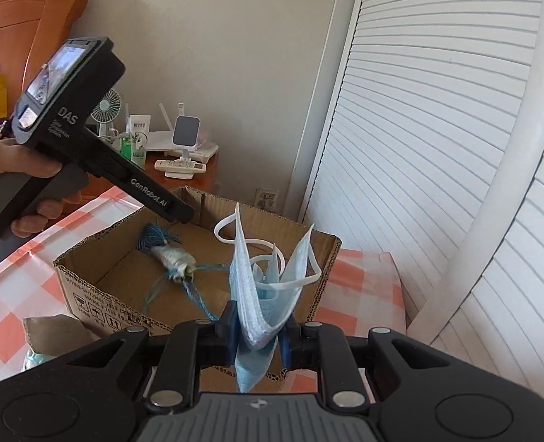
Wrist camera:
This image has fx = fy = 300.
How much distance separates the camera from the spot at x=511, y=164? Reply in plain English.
About 254 millimetres.

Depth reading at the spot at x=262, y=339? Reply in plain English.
About 109 millimetres.

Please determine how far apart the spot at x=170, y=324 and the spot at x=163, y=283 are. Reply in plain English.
I get 62 millimetres.

